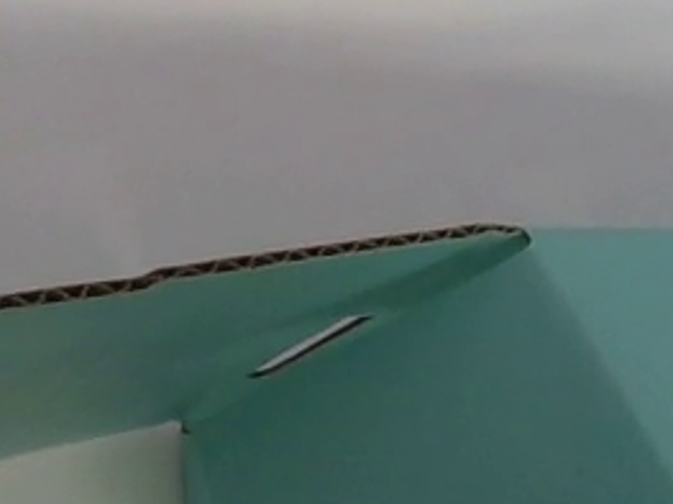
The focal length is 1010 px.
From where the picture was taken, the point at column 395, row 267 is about 0.130 m away.
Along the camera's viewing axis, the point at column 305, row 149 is 0.241 m out.
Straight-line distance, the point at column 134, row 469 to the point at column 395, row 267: 0.090 m.
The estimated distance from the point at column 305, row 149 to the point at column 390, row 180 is 0.025 m.
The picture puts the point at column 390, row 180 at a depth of 0.254 m.
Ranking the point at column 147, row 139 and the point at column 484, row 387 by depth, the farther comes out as the point at column 147, row 139.
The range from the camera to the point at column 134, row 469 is 0.195 m.
